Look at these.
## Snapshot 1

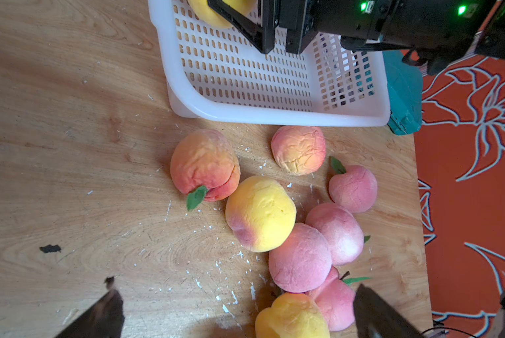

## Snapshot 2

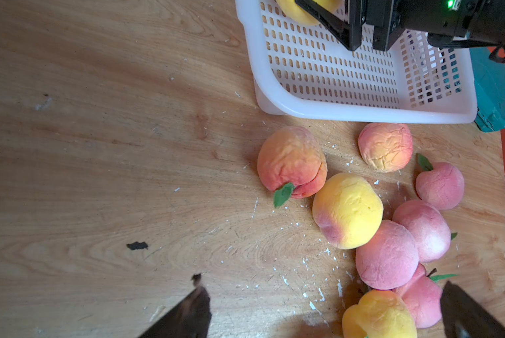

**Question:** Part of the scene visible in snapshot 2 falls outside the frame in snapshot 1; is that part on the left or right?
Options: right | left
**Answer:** left

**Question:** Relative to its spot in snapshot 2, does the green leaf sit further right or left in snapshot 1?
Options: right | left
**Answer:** left

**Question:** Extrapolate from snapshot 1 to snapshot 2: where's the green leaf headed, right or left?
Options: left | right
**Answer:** right

